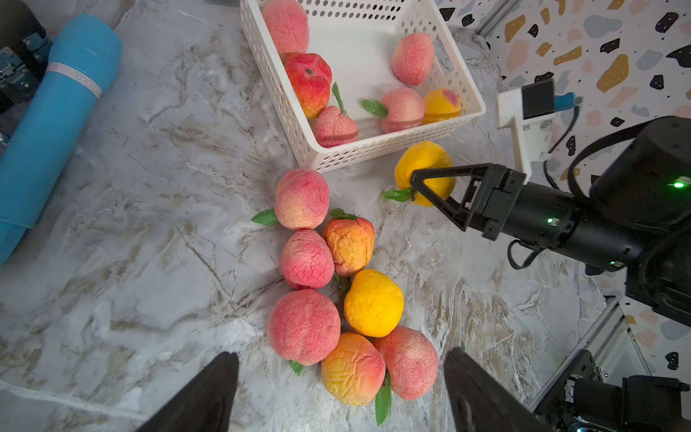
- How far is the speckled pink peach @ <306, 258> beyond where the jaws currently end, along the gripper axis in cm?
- approximately 14.3cm
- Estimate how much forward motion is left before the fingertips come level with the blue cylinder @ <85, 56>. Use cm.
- approximately 21.0cm
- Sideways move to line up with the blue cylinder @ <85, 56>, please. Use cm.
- 24.2cm to the left
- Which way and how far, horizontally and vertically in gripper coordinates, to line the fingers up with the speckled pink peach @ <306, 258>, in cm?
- 3.6cm to the left; 5.2cm down
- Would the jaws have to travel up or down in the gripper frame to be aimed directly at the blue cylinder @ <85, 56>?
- up
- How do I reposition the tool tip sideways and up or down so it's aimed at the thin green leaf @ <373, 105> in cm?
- 5.0cm to the right; 7.2cm up
